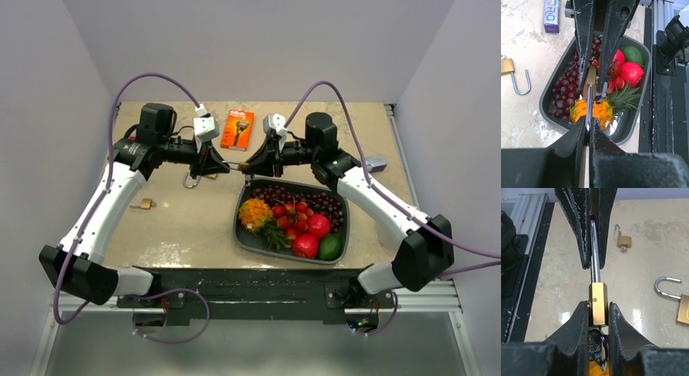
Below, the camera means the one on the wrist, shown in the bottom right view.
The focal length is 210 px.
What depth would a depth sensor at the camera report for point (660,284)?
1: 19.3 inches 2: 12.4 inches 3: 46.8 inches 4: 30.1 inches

1

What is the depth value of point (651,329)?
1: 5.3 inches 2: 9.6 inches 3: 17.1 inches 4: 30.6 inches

3

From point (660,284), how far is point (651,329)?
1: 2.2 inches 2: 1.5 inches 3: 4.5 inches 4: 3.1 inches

3

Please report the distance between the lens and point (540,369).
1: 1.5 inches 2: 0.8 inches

1

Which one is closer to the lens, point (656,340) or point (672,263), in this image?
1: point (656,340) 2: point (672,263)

1

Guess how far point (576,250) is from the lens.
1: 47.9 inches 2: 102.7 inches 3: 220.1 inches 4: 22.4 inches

4

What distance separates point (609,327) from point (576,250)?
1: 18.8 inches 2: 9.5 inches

1

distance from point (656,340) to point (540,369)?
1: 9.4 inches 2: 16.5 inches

2

